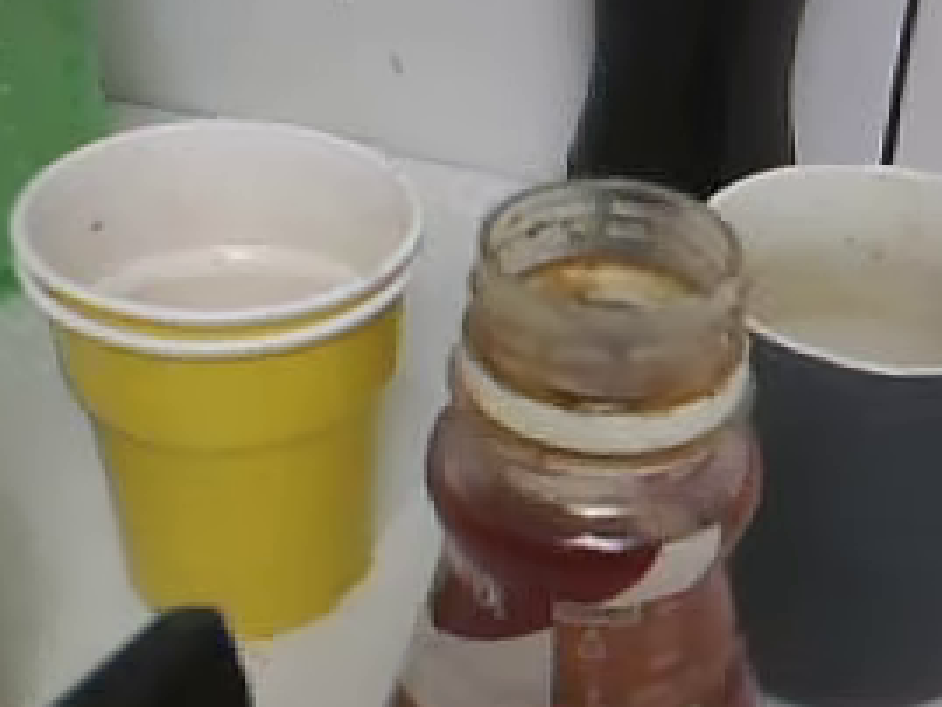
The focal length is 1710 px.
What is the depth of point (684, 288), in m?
0.173
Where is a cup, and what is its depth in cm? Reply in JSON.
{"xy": [919, 306], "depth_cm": 35.7}
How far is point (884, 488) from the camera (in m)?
0.298
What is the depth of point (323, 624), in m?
0.343
